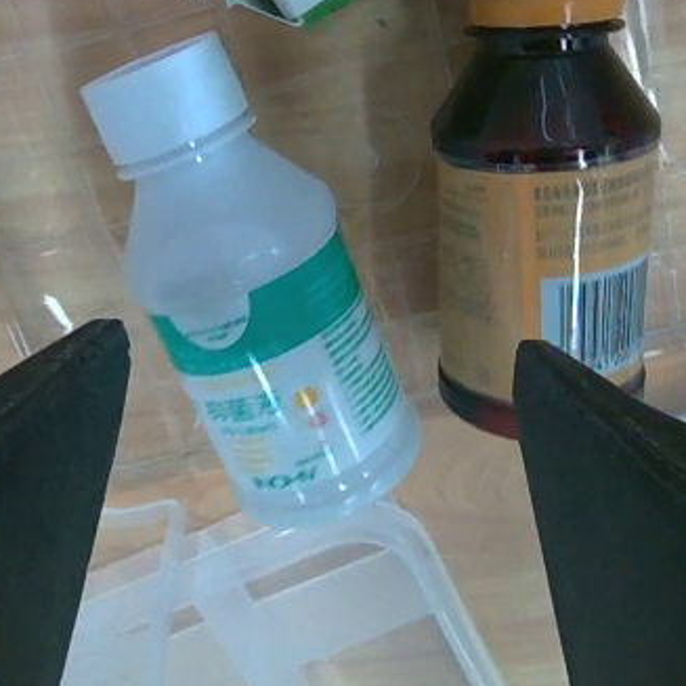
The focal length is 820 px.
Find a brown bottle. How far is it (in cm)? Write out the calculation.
Pixel: (544, 133)
Opposite edges: (438, 185), (654, 179)
Span in the image = √((654 - 438)² + (185 - 179)²) = 216 px
Physical span ≈ 4.2 cm
Depth = focal length · physical span / span in the image = 820 · 4.2 / 216 = 15.9 cm
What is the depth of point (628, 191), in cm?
15.5
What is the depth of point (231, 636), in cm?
24.1
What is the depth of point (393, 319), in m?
0.208
